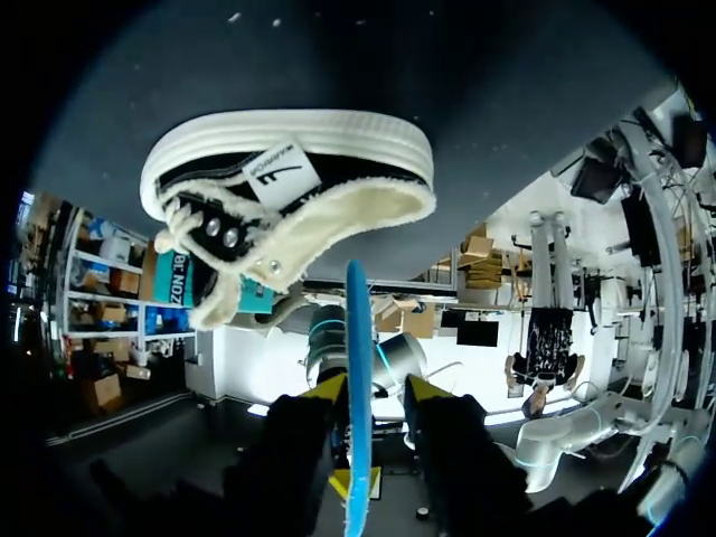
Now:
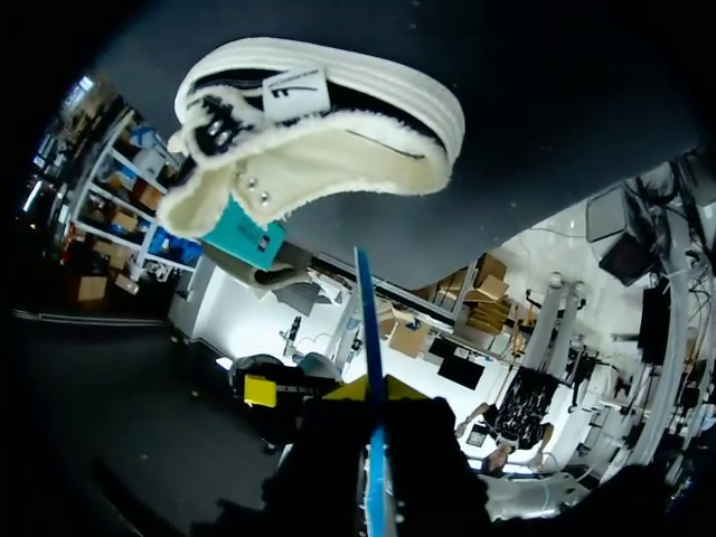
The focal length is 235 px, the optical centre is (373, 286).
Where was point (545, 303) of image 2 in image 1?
[533, 243]
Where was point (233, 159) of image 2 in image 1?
[256, 259]
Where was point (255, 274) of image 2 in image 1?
[256, 317]
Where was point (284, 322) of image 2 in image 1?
[300, 351]
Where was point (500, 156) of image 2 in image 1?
[466, 162]
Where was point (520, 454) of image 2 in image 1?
[560, 390]
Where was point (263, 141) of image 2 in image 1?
[277, 234]
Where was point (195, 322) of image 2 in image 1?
[214, 382]
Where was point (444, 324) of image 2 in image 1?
[447, 297]
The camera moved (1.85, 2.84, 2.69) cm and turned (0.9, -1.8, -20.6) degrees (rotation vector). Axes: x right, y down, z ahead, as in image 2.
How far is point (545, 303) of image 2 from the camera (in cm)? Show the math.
Match in image 1: (533, 243)
Lens distortion: too large to triangulate
Depth by eye: about 155.5 cm
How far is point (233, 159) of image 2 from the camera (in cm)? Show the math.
Match in image 1: (256, 259)
Lens distortion: too large to triangulate
Depth by eye: about 8.4 cm
